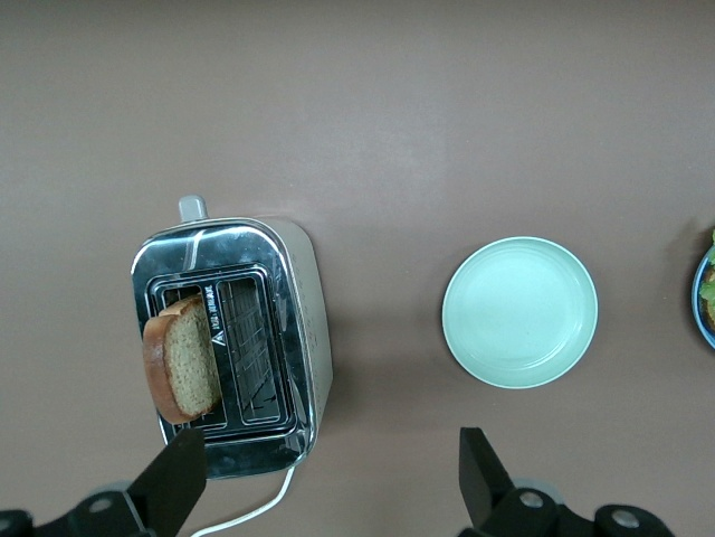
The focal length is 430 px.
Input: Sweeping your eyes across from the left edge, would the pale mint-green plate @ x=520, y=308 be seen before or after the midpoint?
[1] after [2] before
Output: 1
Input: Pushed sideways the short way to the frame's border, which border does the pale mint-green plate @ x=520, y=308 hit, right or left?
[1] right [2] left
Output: 1
